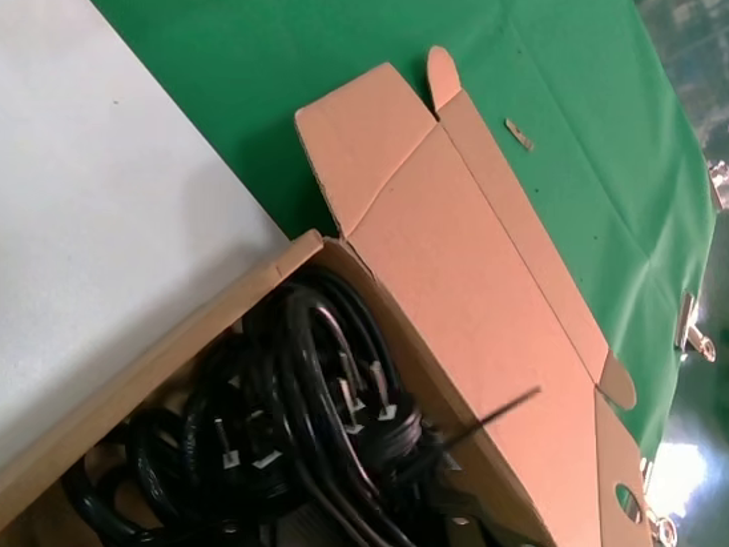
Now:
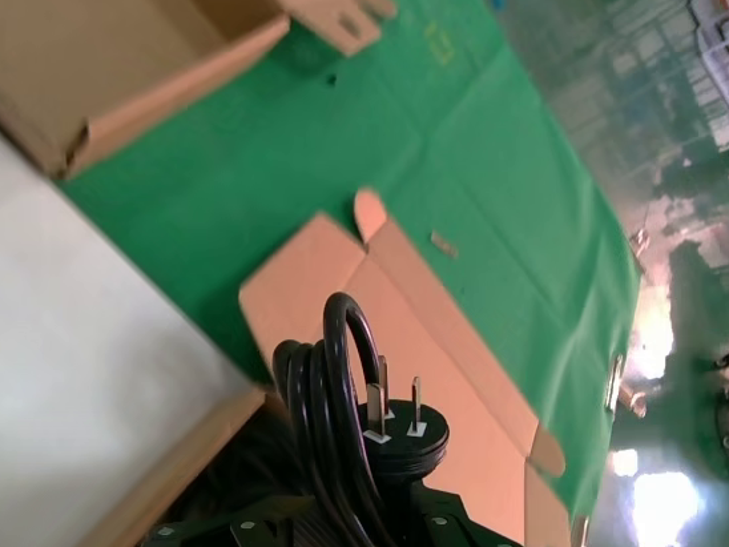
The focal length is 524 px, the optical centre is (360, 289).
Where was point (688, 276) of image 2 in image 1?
[726, 244]
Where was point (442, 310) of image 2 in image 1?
[516, 206]
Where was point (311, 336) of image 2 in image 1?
[380, 190]
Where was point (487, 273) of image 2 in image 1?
[564, 176]
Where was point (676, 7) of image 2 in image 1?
out of view
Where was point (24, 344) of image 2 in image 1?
[10, 146]
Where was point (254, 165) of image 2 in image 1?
out of view
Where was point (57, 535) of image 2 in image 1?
[48, 397]
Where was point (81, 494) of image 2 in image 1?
[81, 350]
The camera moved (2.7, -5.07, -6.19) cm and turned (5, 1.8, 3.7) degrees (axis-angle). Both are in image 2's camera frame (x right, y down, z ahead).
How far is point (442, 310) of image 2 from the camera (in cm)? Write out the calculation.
Same point in image 1: (516, 206)
Lens distortion: small
Without the rotation = (516, 206) rotated by (-5, -1.8, -3.7) degrees = (493, 244)
Parallax in y = 244 - 310 = -66 px
Pixels from centre = 244 - 289 = -45 px
Depth = (focal length * move down - pixels from centre * move ahead) / parallax = (524 * (-5.07) - (-45) * (-6.19)) / (-66) = (-2656.68 - 278.55) / (-66) = -2935.23 / (-66) = 44.5 cm
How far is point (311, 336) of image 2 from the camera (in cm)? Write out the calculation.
Same point in image 1: (380, 190)
Lens distortion: small
Without the rotation = (380, 190) rotated by (-5, -1.8, -3.7) degrees = (359, 236)
Parallax in y = 236 - 336 = -100 px
Pixels from centre = 236 - 289 = -53 px
Depth = (focal length * move down - pixels from centre * move ahead) / parallax = (524 * (-5.07) - (-53) * (-6.19)) / (-100) = (-2656.68 - 328.07) / (-100) = -2984.75 / (-100) = 29.8 cm
